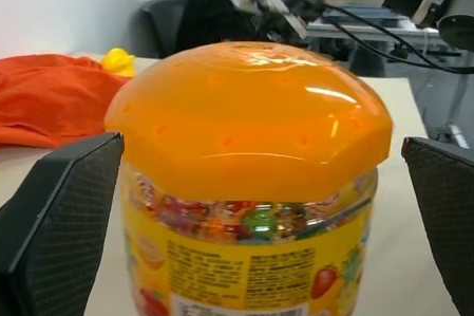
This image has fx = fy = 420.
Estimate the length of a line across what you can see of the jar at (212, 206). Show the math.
True size ≈ 10.6 cm
Edge pixels: (122, 206), (371, 206)
Apparent size = 371 − 122 = 249 px
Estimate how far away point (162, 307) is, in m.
0.185
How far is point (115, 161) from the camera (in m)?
0.098
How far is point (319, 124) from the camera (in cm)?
15.0
